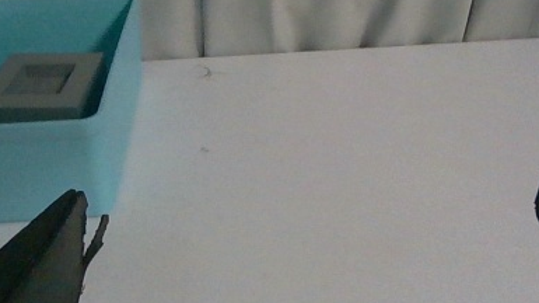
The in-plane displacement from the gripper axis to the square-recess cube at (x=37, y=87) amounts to 18.8cm to the left and 18.4cm down.
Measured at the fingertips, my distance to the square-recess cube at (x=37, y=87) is 42.4cm.
